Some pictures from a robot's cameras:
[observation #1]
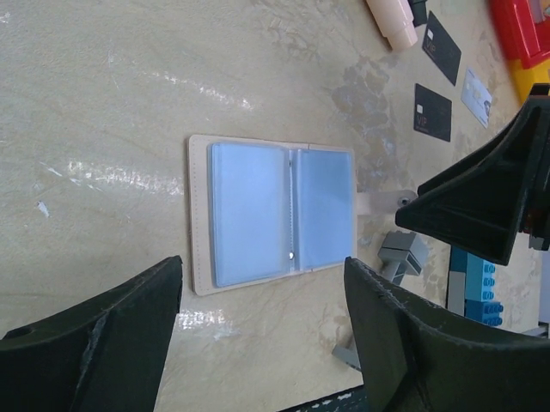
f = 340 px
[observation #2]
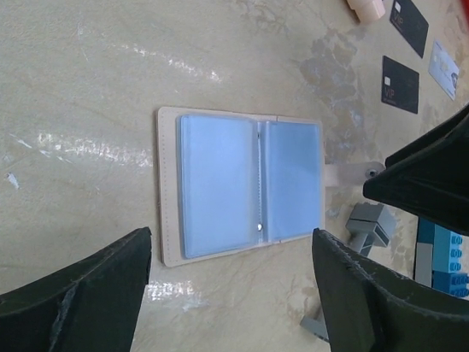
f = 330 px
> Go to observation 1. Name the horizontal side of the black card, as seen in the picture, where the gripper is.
Left
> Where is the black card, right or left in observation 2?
Right
